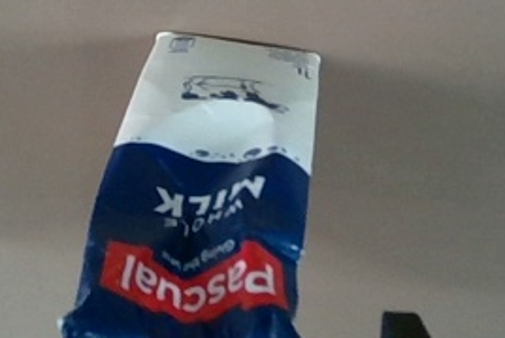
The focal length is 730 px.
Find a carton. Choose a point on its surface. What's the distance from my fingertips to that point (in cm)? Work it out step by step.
Where the fingertips would meet: pixel (173, 329), depth ≈ 16.4 cm
Carton: pixel (208, 252), depth ≈ 19.3 cm
Ahead = object depth - fingertip depth = 19.3 - 16.4 = 2.9 cm
Right of the fingertips ≈ 0.7 cm
Down from the fingertips ≈ -1.0 cm
Distance = sqrt(ahead^2 + right^2 + down^2) = sqrt(2.9^2 + 0.7^2 + (-1.0)^2) = 3.1 cm
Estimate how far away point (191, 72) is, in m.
0.28
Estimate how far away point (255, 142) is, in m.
0.24
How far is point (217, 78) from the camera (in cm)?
27.8
